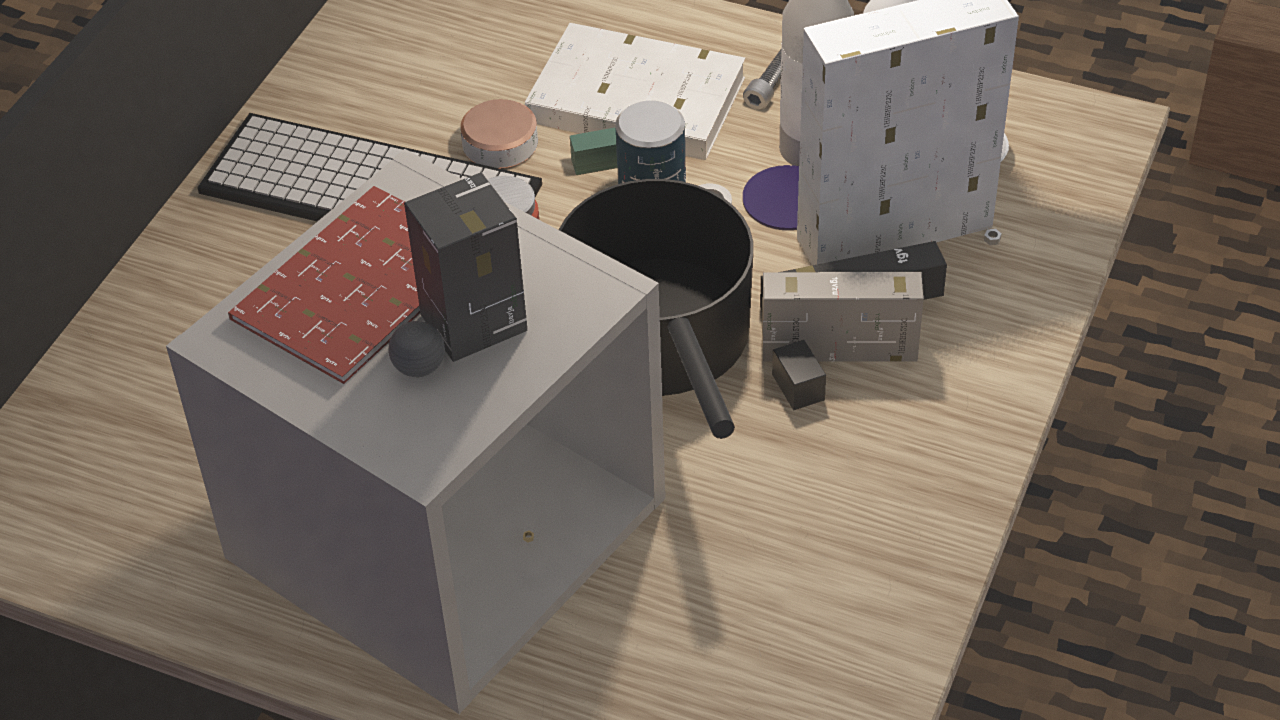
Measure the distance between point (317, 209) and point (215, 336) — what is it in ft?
1.753

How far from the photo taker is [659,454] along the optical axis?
207.7cm

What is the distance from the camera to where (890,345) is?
2.226 meters

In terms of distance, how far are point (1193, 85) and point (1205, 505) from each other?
952 millimetres

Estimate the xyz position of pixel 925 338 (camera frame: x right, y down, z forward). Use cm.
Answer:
(29.3, -2.2, 226.6)

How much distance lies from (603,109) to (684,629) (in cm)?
69.5

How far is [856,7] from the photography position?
4.062 m

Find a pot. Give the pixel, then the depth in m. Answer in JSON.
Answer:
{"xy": [688, 273], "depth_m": 2.333}

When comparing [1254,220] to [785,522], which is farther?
[1254,220]

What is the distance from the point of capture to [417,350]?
5.952 feet

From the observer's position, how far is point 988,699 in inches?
119.85

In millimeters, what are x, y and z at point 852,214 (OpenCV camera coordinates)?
(220, -151, 2283)

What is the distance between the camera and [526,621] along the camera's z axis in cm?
202.1

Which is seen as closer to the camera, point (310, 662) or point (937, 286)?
point (310, 662)

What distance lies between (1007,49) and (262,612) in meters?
0.908

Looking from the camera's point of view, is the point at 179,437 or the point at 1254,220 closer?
the point at 179,437

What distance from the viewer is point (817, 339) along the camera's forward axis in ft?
7.292

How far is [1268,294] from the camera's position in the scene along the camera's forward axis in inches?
139.55
